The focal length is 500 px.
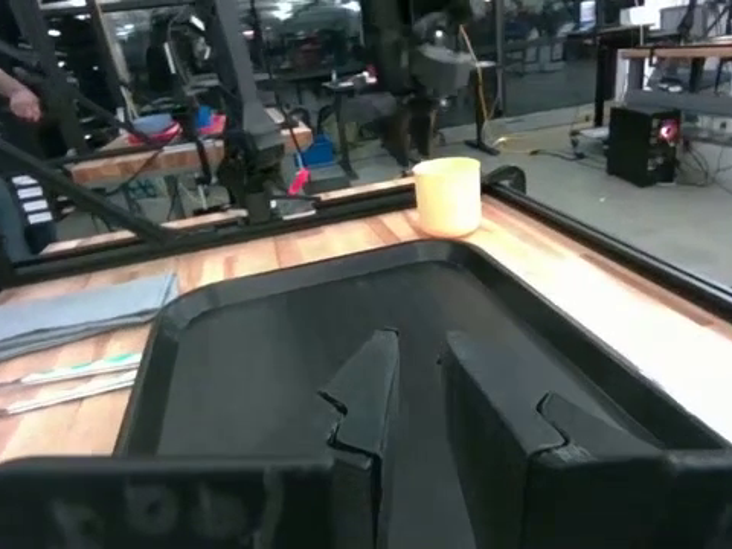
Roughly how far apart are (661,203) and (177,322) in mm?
3227

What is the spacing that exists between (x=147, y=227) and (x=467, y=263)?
0.478 m

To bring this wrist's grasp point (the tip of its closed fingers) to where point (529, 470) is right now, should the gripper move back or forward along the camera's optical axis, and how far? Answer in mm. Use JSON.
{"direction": "back", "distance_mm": 50}

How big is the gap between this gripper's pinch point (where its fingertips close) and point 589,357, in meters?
0.308

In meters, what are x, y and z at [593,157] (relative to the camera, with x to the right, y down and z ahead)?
(1.892, -0.967, 4.033)

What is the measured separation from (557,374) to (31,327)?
0.534 m

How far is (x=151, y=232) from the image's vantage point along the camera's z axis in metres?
0.745

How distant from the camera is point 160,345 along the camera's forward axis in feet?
1.513

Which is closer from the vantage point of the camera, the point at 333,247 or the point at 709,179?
the point at 333,247

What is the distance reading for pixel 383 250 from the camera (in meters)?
0.593

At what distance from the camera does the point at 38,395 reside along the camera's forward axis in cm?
44.3

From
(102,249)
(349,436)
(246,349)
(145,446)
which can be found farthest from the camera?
(102,249)

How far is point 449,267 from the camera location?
0.568 meters

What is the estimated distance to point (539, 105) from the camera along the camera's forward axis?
4685 millimetres

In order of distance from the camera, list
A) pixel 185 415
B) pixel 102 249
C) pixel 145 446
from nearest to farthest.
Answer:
pixel 145 446 → pixel 185 415 → pixel 102 249

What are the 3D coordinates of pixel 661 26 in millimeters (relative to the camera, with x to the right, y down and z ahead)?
(1989, -1670, 3238)

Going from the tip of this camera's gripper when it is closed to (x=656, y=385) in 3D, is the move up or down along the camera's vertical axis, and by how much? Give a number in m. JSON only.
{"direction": "down", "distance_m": 0.056}

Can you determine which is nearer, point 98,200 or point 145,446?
point 145,446

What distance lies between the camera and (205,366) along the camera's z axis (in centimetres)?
44.7

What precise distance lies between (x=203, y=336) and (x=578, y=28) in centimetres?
502.2

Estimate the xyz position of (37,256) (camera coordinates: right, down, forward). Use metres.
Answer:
(-0.488, -0.026, 0.749)

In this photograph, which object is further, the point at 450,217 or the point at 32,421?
the point at 450,217

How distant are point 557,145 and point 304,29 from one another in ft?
7.921

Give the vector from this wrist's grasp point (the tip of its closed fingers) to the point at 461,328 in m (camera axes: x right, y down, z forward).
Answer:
(0.072, 0.031, 0.338)

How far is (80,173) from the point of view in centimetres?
164.7

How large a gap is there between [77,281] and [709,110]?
3.607 meters

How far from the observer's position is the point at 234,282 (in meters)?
0.561
